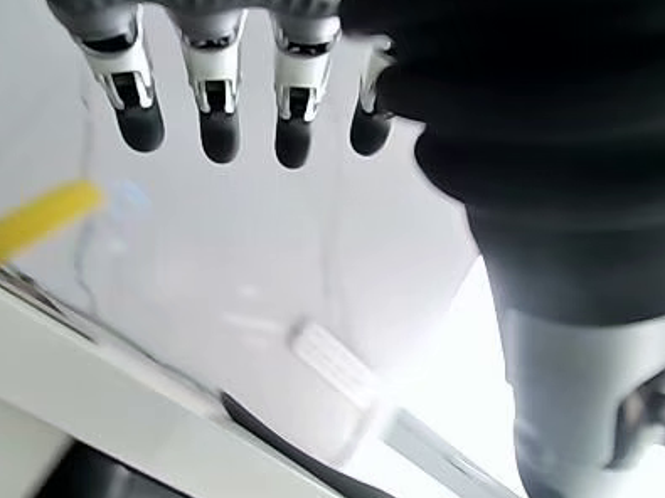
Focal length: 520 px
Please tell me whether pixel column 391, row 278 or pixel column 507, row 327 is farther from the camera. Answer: Pixel column 391, row 278.
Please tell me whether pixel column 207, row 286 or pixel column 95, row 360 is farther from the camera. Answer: Pixel column 207, row 286.
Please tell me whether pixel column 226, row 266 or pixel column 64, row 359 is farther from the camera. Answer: Pixel column 226, row 266.
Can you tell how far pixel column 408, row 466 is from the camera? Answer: 107.2 centimeters.
